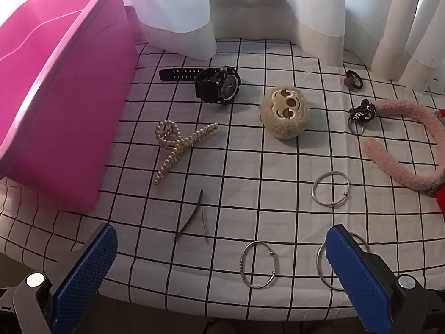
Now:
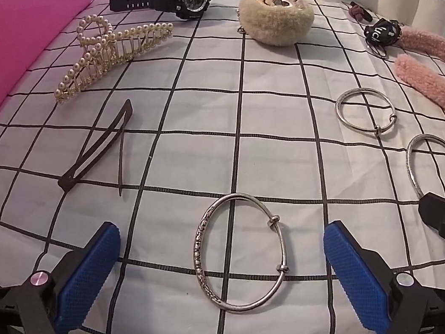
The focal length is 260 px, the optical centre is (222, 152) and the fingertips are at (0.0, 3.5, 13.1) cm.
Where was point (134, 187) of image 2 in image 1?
[211, 237]
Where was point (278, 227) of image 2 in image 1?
[273, 255]
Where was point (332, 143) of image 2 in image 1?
[305, 213]
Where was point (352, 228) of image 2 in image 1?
[306, 256]
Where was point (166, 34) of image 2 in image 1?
[214, 129]
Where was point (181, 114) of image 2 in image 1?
[230, 195]
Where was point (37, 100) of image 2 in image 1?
[132, 175]
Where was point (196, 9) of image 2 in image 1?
[230, 97]
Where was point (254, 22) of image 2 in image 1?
[270, 127]
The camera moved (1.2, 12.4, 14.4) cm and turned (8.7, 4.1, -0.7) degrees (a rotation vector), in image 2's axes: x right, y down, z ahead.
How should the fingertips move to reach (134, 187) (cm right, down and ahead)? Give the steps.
Match in image 1: (211, 237)
Lens distortion: small
With the camera's turn undone = (211, 237) rotated by (-8.7, -4.1, 0.7) degrees = (190, 284)
Disparity in y = 284 - 187 = 97 px
Pixels from centre = 284 - 152 = 132 px
Depth = (focal length * move down - pixels from centre * move ahead) / disparity = (260 * 12.4 - 132 * 14.4) / 97 = (3224 - 1900.8) / 97 = 1323.2 / 97 = 13.6 cm
Right of the camera ≈ -4.8 cm
Down from the camera ≈ 1.9 cm
Offset = (right, down, depth) - fingertips = (-4.8, 1.9, 13.6) - (0.0, 3.5, 13.1) = (-4.8, -1.6, 0.5) cm
Between the fingers? maybe
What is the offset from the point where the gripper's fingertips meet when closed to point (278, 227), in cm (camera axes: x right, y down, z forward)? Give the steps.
Match in image 1: (273, 255)
Lens distortion: too large to triangulate
Depth ≈ 11.3 cm
Right of the camera ≈ 2.6 cm
Down from the camera ≈ 3.4 cm
Offset = (right, down, depth) - fingertips = (2.6, 3.4, 11.3) - (0.0, 3.5, 13.1) = (2.6, -0.1, -1.8) cm
Between the fingers? maybe
